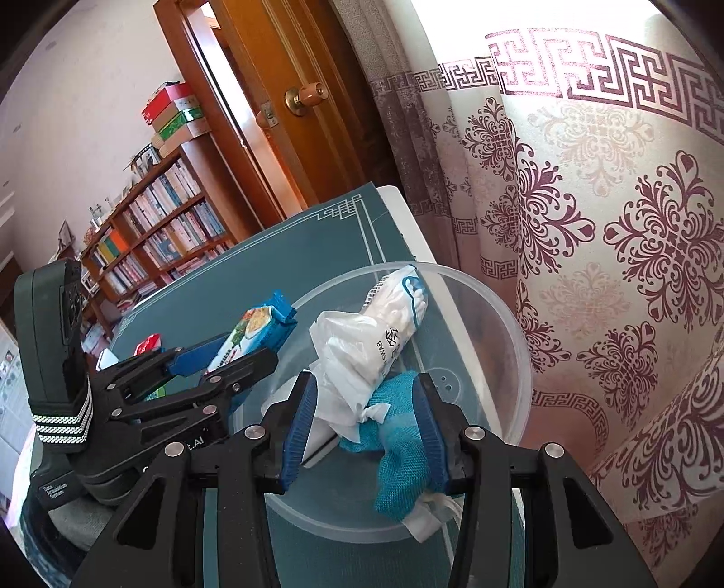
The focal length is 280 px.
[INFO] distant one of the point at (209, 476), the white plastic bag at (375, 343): The white plastic bag at (375, 343)
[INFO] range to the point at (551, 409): 33.7 cm
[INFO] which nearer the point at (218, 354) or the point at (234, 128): The point at (218, 354)
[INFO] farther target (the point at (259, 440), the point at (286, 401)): The point at (286, 401)
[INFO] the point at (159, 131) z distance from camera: 86.9 cm
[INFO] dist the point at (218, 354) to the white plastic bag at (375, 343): 10.8 cm
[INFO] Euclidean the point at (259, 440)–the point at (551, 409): 43.4 cm
